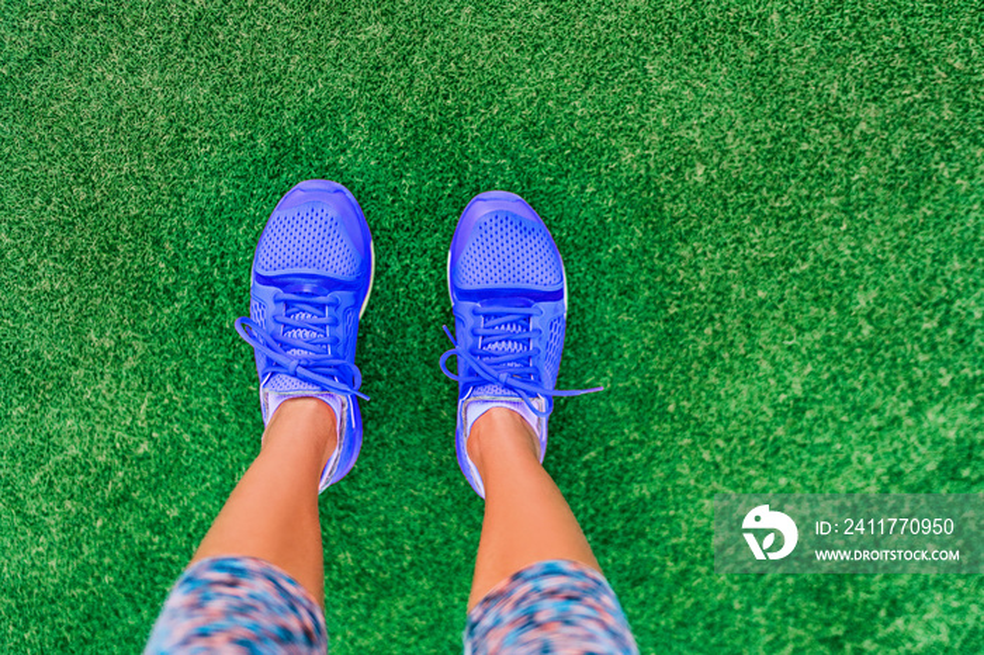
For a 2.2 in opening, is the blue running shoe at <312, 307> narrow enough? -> no
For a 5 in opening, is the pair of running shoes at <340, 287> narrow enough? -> no
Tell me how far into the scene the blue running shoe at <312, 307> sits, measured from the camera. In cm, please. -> around 58.0 cm
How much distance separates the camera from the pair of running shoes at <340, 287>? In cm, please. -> around 58.1 cm
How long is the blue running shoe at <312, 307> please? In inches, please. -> around 10.2 in
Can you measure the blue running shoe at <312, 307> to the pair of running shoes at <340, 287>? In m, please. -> around 0.029 m
